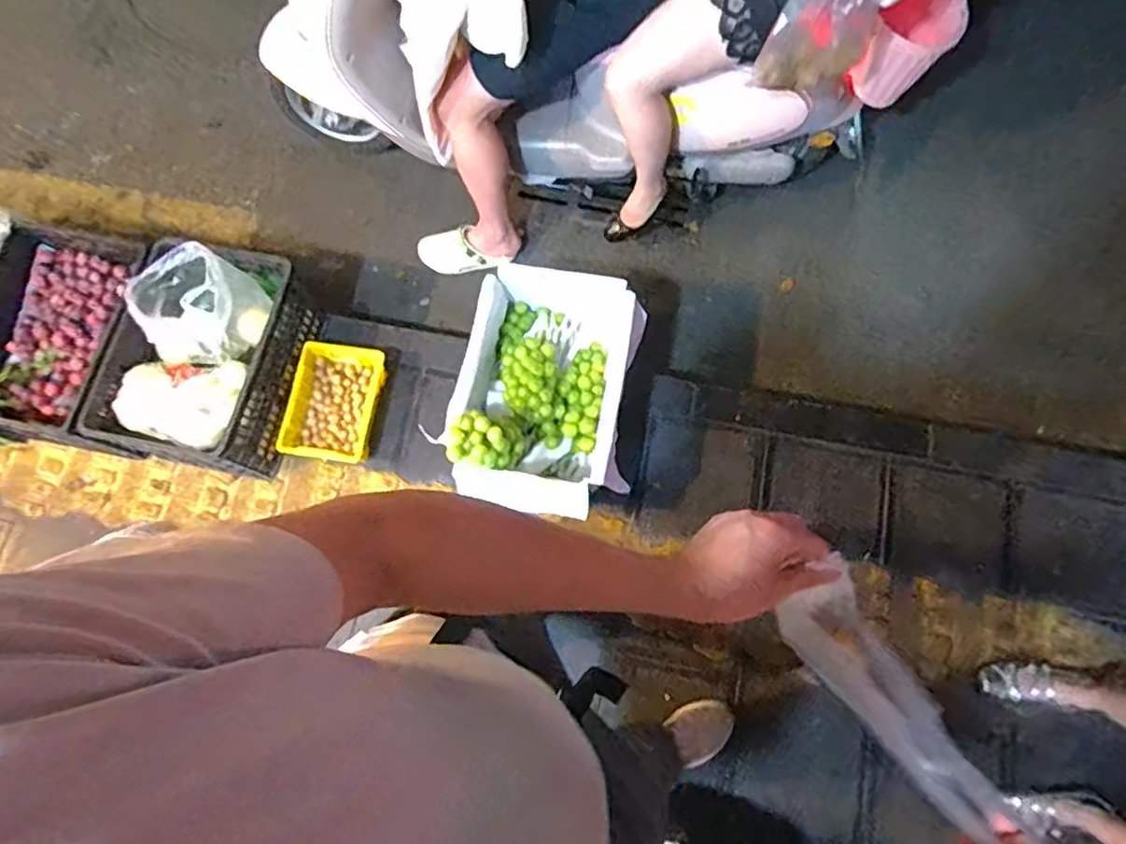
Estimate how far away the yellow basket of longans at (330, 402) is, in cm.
160.6
